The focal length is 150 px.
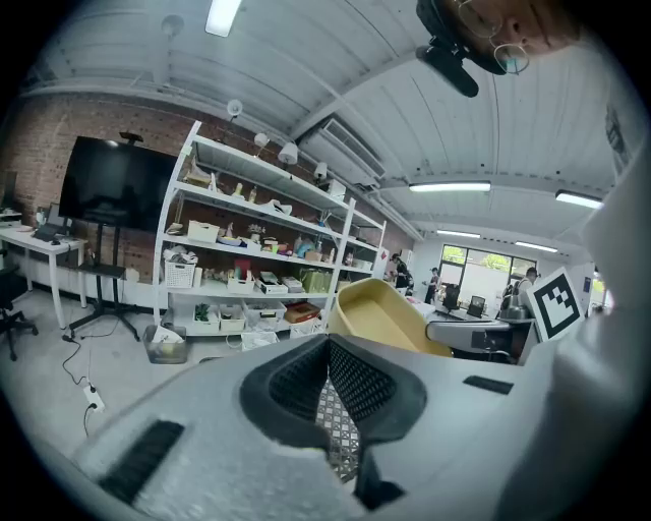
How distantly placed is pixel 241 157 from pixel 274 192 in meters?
0.85

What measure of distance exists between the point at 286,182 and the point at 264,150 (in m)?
0.75

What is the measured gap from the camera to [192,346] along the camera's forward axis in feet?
3.57

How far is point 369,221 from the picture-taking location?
2.42m

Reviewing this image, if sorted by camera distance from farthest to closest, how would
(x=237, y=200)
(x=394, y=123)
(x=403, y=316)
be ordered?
(x=394, y=123), (x=237, y=200), (x=403, y=316)

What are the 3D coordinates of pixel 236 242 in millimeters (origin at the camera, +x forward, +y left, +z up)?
(1283, 811, 154)

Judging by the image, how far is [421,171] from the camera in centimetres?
215.3

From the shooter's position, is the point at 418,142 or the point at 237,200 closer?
the point at 237,200

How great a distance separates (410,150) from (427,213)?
2534mm

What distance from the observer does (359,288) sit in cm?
21.0

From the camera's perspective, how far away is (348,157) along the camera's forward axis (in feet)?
6.46

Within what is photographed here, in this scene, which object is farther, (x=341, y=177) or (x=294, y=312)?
(x=341, y=177)

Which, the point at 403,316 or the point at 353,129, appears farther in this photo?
the point at 353,129

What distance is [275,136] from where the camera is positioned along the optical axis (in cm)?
167.5

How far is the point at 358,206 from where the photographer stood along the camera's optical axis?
312.3 cm

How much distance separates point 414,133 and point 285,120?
69.04 inches

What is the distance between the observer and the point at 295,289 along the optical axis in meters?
1.77

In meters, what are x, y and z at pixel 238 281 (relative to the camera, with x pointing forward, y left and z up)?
(1.249, 0.770, -0.194)

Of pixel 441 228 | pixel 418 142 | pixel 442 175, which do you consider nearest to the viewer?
pixel 418 142

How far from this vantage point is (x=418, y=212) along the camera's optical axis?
381.1 cm

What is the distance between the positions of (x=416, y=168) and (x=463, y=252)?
4.20 metres

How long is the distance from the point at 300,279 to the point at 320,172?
1374mm

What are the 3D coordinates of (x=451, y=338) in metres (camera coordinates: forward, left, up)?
(0.143, -0.151, -0.095)
